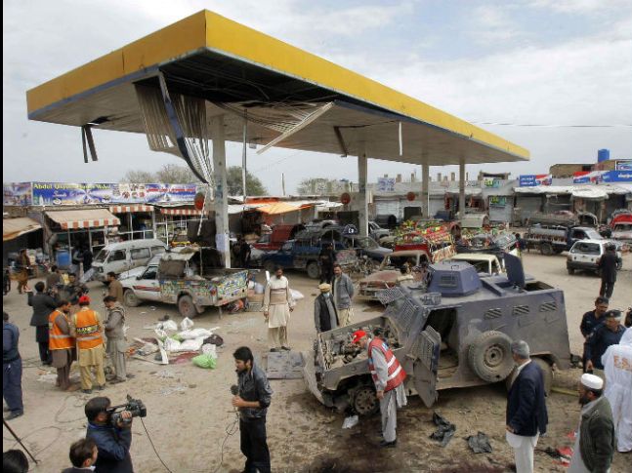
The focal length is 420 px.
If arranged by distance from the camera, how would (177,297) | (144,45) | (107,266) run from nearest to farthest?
(144,45) → (177,297) → (107,266)

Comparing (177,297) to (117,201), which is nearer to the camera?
(177,297)

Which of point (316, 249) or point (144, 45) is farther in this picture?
point (316, 249)

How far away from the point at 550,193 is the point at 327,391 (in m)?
34.0

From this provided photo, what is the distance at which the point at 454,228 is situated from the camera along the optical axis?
2188 centimetres

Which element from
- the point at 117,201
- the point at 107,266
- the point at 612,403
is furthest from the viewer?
the point at 117,201

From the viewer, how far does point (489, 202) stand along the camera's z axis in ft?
125

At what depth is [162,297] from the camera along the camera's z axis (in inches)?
451

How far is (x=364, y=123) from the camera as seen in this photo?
15.3m

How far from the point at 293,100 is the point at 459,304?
7.93m

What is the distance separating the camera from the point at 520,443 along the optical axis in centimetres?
409

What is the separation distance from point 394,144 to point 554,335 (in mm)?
16520

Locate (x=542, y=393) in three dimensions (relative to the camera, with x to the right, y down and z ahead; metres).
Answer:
(2.15, 1.49, 3.97)

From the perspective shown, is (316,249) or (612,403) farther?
(316,249)

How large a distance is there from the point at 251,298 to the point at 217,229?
7.78 feet

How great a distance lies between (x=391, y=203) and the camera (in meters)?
43.5

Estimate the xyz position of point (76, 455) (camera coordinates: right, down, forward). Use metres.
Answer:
(-1.61, 1.48, 2.84)

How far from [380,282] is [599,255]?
8.67 meters

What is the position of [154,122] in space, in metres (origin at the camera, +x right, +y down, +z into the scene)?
(-3.83, -2.72, 10.02)

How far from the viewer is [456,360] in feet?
20.3

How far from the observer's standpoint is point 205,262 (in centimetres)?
1264

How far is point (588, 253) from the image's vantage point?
15.1 m

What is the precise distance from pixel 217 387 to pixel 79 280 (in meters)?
10.9
